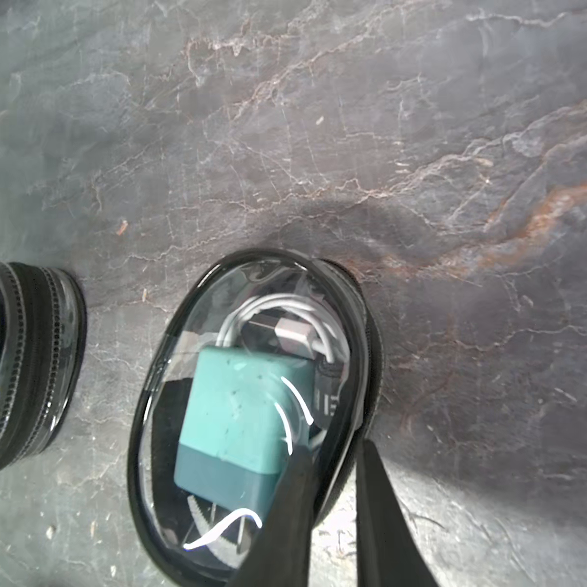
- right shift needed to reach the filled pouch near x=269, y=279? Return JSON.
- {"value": false}
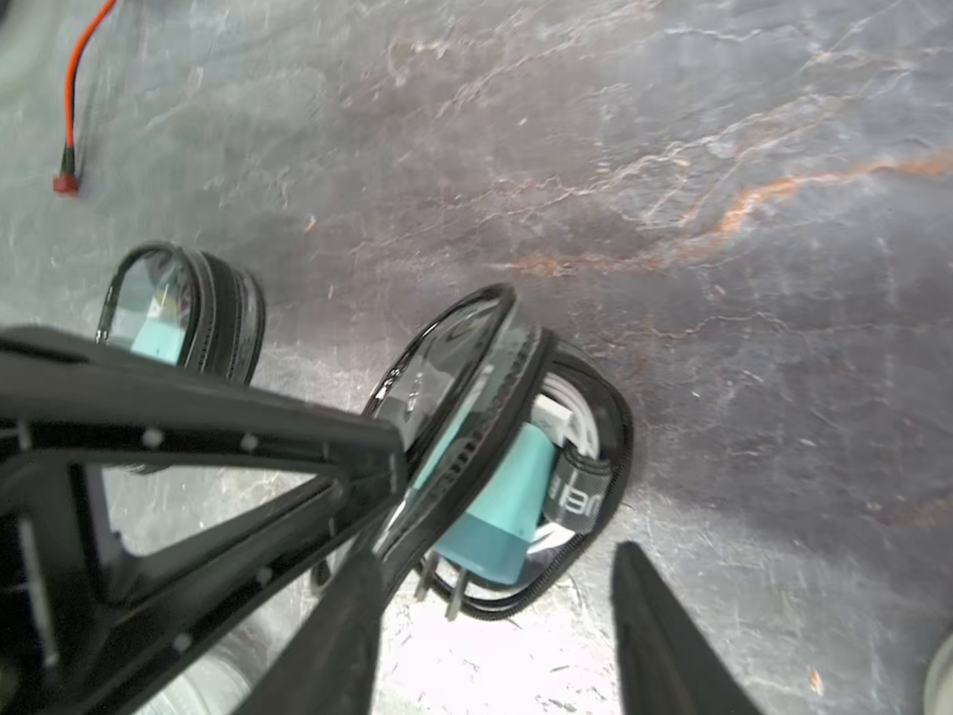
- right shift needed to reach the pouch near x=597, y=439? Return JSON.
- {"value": true}
